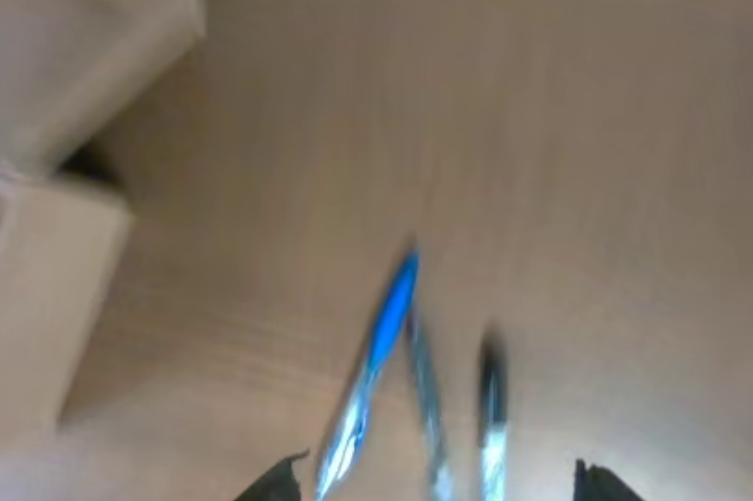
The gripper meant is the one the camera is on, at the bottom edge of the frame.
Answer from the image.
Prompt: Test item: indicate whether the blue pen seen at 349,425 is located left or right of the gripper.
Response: That's left.

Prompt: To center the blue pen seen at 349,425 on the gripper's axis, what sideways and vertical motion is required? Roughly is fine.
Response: Go 5cm left and 15cm down.

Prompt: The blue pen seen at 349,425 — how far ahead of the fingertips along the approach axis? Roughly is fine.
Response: 20cm ahead.

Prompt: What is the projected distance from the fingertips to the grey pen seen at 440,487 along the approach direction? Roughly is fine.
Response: 19cm along the approach axis.

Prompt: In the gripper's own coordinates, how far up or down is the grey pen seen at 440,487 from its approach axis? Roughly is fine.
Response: Move 18cm down.

